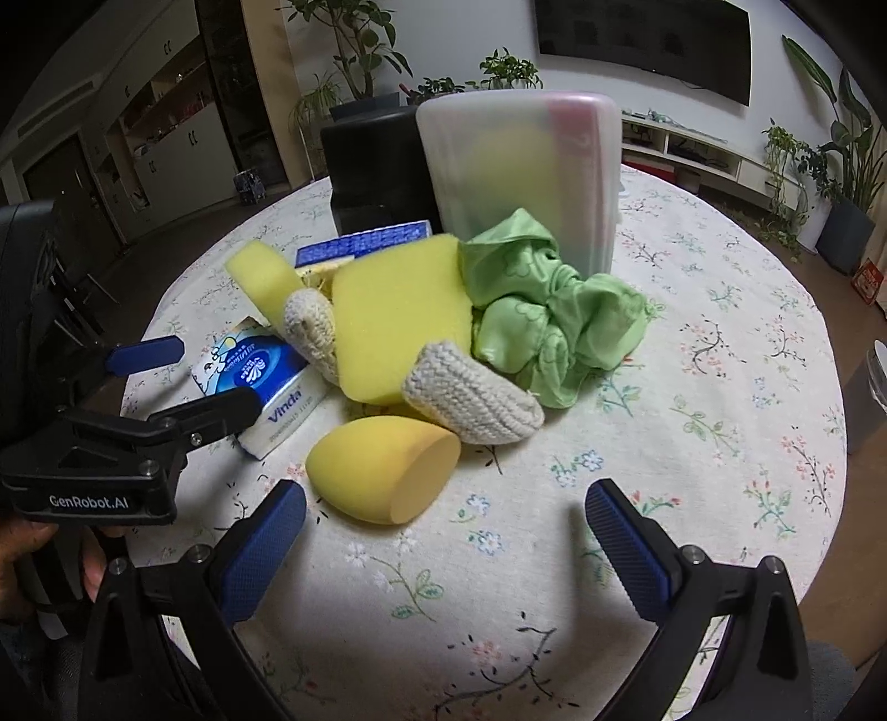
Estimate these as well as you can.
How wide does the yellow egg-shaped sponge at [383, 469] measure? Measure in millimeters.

Best guess: 46 millimeters.

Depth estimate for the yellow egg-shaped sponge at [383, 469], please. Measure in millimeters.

It's roughly 100 millimeters from the lens.

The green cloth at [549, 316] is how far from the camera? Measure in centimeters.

The green cloth at [549, 316] sits about 12.5 centimeters away.

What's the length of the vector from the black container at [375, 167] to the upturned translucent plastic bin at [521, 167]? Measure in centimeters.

It's about 8.6 centimeters.

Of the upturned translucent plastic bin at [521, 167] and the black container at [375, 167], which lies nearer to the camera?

The upturned translucent plastic bin, I think.

